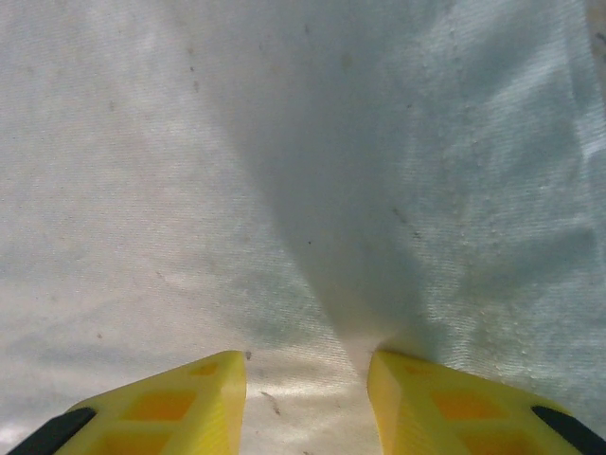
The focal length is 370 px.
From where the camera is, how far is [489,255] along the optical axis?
74mm

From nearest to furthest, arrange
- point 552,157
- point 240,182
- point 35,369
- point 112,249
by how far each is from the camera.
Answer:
1. point 552,157
2. point 240,182
3. point 112,249
4. point 35,369

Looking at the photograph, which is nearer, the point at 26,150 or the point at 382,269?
the point at 382,269

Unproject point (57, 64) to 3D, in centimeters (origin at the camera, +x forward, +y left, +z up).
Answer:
(9.9, 6.7, 4.5)

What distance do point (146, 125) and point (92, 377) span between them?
100mm

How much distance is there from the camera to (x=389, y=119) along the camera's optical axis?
73 millimetres

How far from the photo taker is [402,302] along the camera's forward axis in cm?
8.4

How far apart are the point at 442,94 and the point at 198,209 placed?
6.3 centimetres

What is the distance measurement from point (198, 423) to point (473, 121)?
71 millimetres

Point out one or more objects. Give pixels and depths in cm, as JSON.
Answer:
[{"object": "white cloth", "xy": [312, 189], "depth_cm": 8.3}]

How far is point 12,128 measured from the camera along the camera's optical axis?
0.11m

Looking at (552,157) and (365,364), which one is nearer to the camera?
(552,157)

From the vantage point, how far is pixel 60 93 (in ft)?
0.33

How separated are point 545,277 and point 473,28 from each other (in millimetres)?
48

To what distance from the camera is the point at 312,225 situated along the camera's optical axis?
86 mm

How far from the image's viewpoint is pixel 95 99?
0.10 m

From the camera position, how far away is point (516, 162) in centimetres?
6.7

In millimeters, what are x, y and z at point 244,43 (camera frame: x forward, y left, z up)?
(79, 13, 40)
